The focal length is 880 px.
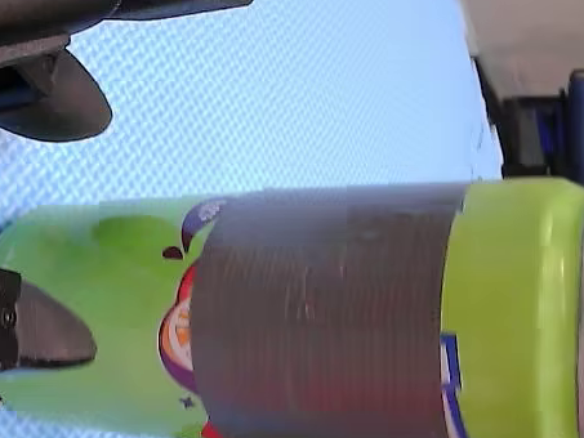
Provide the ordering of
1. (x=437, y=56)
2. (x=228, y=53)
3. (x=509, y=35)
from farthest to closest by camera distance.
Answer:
1. (x=509, y=35)
2. (x=437, y=56)
3. (x=228, y=53)

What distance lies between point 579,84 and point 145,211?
188.6 cm

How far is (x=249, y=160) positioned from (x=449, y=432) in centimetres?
18.6

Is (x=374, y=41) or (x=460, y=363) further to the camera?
(x=374, y=41)

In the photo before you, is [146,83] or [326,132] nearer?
[146,83]

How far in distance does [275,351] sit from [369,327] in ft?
0.061

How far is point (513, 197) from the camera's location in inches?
5.72

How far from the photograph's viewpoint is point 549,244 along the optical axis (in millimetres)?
134

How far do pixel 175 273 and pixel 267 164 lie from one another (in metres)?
0.163

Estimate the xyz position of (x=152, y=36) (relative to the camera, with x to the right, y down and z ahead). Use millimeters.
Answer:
(-43, -57, 265)

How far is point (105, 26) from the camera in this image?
0.803ft

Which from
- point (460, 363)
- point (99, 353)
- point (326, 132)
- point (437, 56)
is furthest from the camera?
point (437, 56)

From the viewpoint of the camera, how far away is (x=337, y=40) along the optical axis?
38.7 cm

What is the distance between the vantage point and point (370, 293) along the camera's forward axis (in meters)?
0.145

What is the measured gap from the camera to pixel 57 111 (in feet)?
0.514

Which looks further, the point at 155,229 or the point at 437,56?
the point at 437,56

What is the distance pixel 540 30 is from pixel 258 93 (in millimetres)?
2213

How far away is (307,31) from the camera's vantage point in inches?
14.24

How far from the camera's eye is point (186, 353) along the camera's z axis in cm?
16.1

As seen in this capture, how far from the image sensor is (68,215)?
194mm

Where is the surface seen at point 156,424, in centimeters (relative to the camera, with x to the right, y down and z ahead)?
(-2.7, 4.2, 17.4)

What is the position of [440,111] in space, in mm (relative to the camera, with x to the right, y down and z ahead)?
(90, -65, 510)
